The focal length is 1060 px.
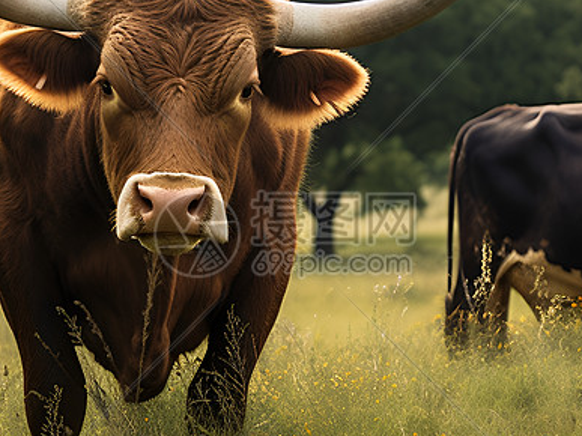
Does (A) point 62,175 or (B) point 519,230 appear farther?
(B) point 519,230

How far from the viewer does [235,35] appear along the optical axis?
356 centimetres

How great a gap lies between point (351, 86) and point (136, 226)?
1.18 metres

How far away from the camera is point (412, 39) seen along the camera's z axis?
22315 mm

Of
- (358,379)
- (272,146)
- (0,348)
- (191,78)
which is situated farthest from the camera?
(0,348)

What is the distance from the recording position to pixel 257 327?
14.5 feet

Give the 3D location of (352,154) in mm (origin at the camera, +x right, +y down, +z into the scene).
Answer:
(1401, -1451, 24224)

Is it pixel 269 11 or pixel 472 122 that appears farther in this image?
pixel 472 122

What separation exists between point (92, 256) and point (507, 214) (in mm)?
4780

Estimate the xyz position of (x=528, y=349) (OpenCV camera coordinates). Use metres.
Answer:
(1.42, 0.79, 6.37)

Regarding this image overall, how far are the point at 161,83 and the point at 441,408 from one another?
227 centimetres

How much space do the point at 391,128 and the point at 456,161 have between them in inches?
542

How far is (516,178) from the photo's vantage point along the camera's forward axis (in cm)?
816

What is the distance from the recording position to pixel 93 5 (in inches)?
145

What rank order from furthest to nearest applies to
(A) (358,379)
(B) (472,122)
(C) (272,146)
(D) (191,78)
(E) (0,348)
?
(B) (472,122) > (E) (0,348) > (A) (358,379) > (C) (272,146) > (D) (191,78)

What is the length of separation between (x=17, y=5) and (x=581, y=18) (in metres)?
22.8

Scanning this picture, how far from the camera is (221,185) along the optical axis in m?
3.55

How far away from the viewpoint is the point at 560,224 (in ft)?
25.9

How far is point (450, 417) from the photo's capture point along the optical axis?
4749 mm

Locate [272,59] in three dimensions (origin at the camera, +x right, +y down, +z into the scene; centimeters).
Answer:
(-7, -57, 385)

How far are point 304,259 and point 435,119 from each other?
15.5 meters

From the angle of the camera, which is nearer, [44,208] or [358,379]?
[44,208]

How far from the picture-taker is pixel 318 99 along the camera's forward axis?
398 cm
